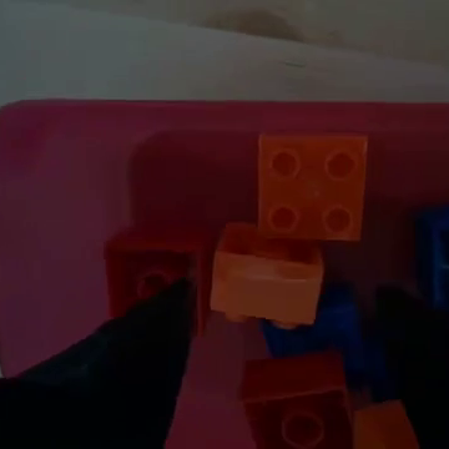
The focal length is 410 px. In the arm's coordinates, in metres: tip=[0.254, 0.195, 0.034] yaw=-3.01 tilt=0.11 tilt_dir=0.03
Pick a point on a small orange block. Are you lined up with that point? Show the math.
Small orange block: pixel (268, 277)
Going straight down, the gripper lands at: (289, 284)
Gap right in the image: about -0.006 m
Gap up in the image: about 0.002 m
Image right, in the arm's axes = (cos(yaw), sin(yaw)) = (cos(-3.01), sin(-3.01)) = (-0.991, -0.131)
Image up, in the arm's axes = (-sin(yaw), cos(yaw)) = (0.131, -0.991)
Move = gap right * image right + gap up * image up = -0.006 * (-0.991, -0.131) + 0.002 * (0.131, -0.991) = (0.006, -0.001) m
Target = tip + move = (0.254, 0.195) + (0.006, -0.001) = (0.260, 0.194) m
Distance to move = sqrt(0.006^2 + (-0.001)^2) = 0.006 m
Lined up (within 0.02 m)? 0.006 < 0.02, so yes
